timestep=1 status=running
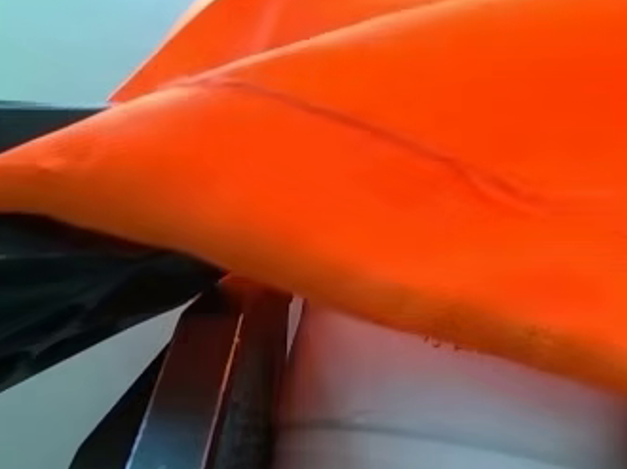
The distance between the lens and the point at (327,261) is 0.060 metres.
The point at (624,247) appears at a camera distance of 0.062 metres.
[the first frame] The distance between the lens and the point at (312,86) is 0.064 metres.
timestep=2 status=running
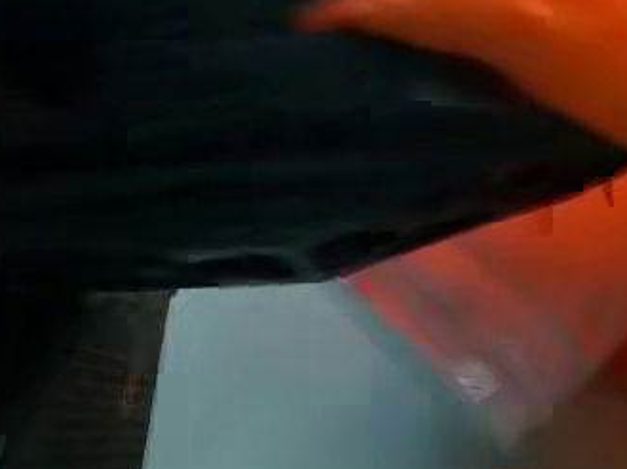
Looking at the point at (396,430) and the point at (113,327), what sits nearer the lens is the point at (113,327).
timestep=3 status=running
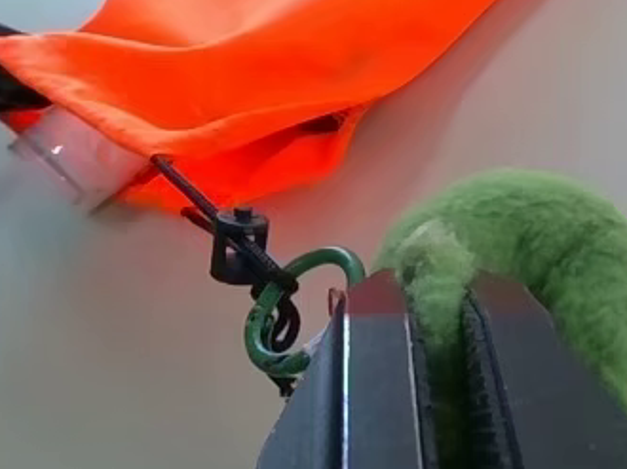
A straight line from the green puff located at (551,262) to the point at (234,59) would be 0.159 metres long.
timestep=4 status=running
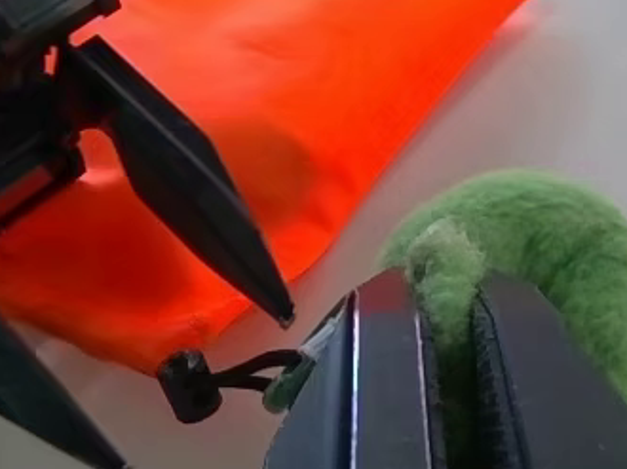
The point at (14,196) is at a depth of 0.173 metres.
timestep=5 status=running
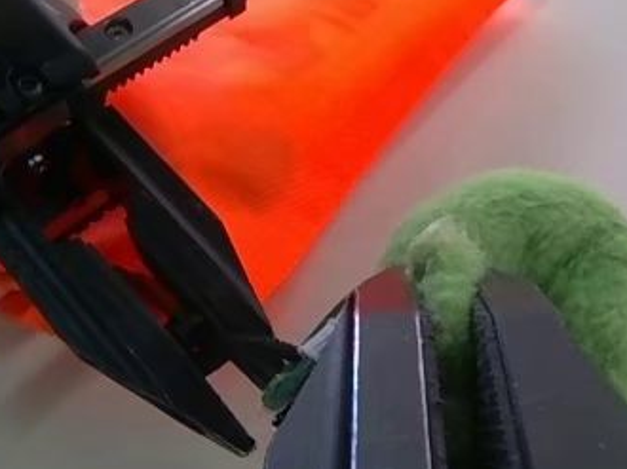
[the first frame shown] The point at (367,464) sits 0.069 metres from the camera.
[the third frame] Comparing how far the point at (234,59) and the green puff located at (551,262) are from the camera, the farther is the point at (234,59).
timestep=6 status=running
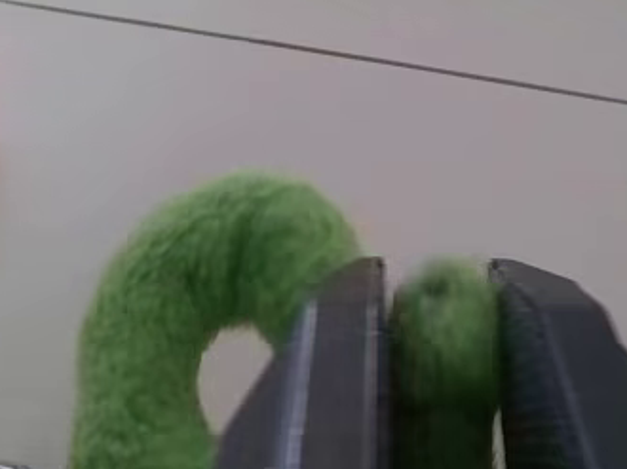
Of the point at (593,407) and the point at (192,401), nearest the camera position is the point at (593,407).
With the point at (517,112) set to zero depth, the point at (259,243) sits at -0.133 metres.
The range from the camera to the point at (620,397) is 0.065 metres.
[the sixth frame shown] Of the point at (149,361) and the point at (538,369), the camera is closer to the point at (538,369).
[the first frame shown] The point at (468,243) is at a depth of 0.061 metres.
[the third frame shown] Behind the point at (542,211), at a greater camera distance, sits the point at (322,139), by 0.135 metres.
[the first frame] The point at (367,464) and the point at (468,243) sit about 0.023 metres from each other.
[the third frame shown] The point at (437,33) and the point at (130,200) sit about 0.119 metres from each other.
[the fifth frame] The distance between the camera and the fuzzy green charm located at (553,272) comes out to 0.103 metres.
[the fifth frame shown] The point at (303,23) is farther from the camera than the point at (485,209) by 0.137 metres.
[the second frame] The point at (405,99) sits 0.057 metres from the camera.
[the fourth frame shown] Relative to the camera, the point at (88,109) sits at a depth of 0.177 metres.
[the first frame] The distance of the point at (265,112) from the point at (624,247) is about 0.032 metres.
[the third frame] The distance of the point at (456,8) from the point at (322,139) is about 0.065 metres.
